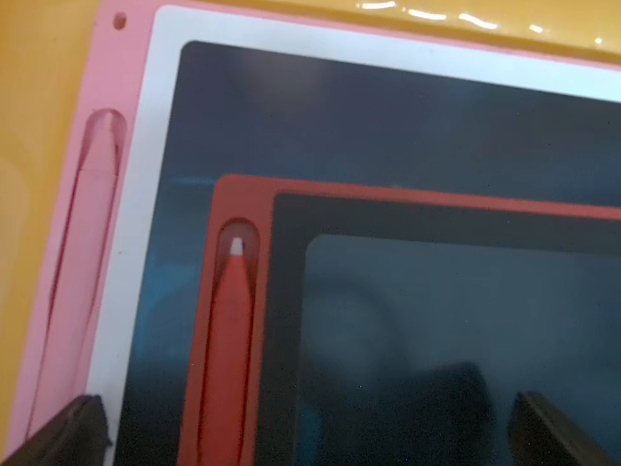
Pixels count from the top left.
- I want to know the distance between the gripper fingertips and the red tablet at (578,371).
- 7.2 centimetres
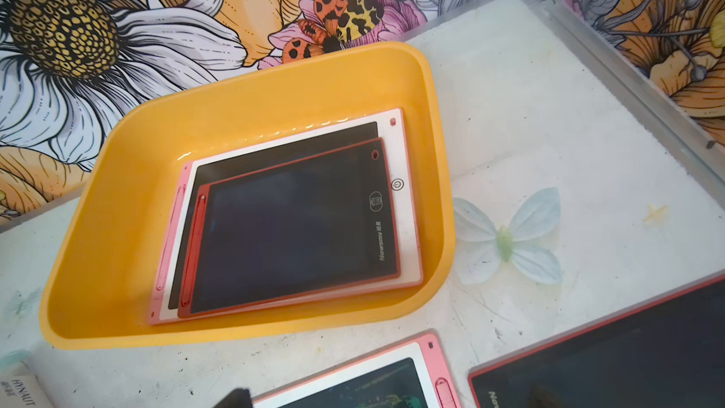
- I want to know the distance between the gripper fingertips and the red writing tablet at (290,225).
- 23.6 centimetres
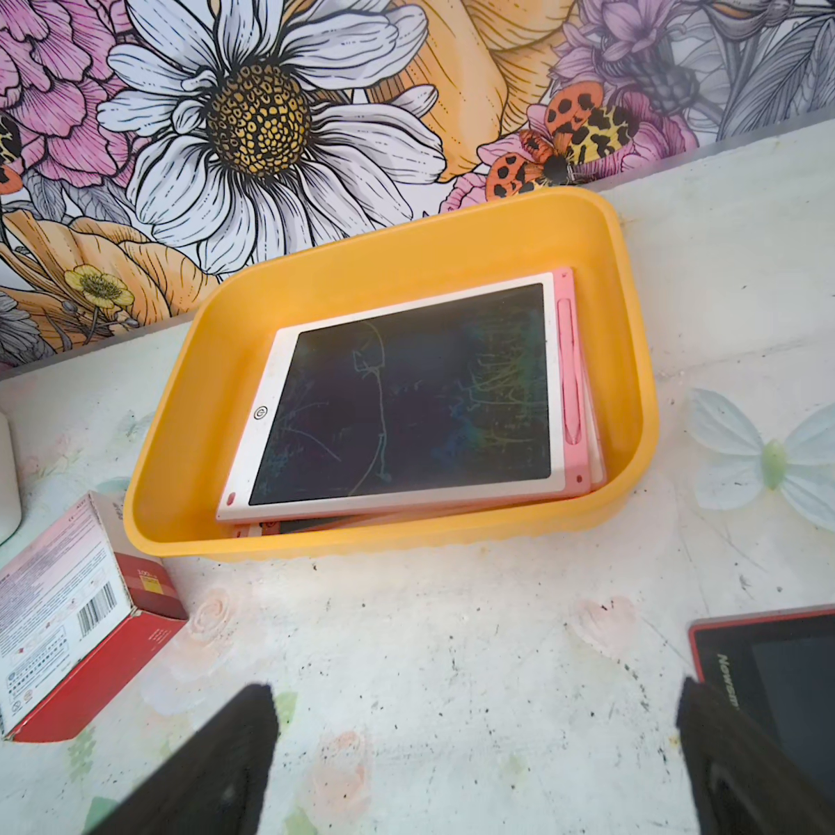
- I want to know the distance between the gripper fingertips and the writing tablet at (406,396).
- 28.7 centimetres
